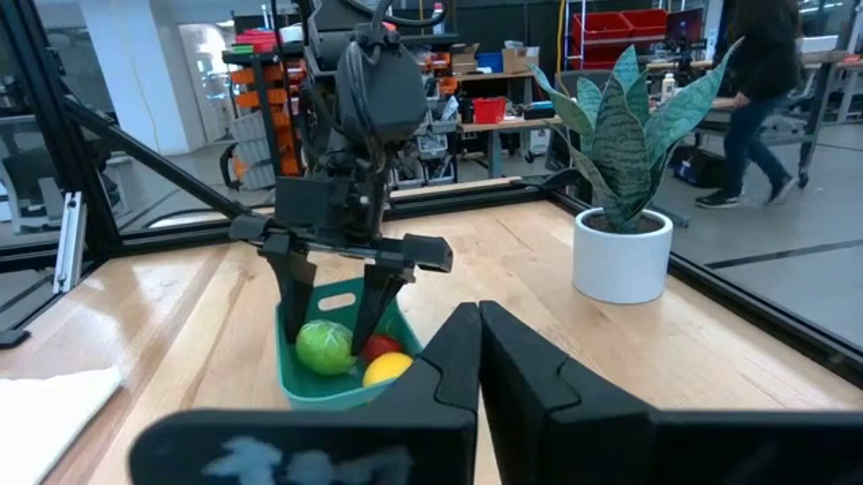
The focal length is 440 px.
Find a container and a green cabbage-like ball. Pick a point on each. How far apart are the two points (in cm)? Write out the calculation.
Container: at (490, 59), depth ≈ 348.8 cm
Green cabbage-like ball: at (325, 336), depth ≈ 34.5 cm
Gap across the image ≈ 163.9 cm
Depth gap = 348.8 - 34.5 = 314.3 cm
Straight-line distance = sqrt(gap across the image^2 + depth gap^2) = sqrt(163.9^2 + 314.3^2) = 354.5 cm
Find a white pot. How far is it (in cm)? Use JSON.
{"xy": [618, 260], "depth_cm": 42.5}
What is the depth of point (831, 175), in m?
3.374
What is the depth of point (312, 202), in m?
0.302
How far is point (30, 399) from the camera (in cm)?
34.6
